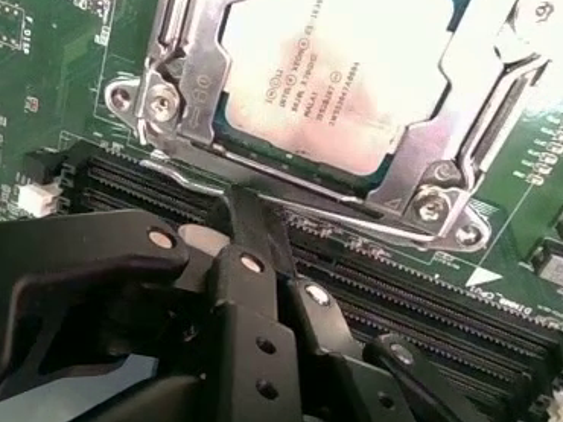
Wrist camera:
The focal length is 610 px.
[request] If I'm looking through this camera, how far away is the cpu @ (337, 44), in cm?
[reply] Roughly 14 centimeters.
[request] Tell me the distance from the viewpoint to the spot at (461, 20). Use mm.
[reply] I'd say 130 millimeters.
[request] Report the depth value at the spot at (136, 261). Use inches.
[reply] 4 inches from the camera.
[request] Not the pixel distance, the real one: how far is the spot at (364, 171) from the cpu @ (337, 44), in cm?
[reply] About 3 centimeters, straight-line.
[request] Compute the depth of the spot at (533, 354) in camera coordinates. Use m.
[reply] About 0.16 meters from the camera.
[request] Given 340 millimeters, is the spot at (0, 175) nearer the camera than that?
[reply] yes
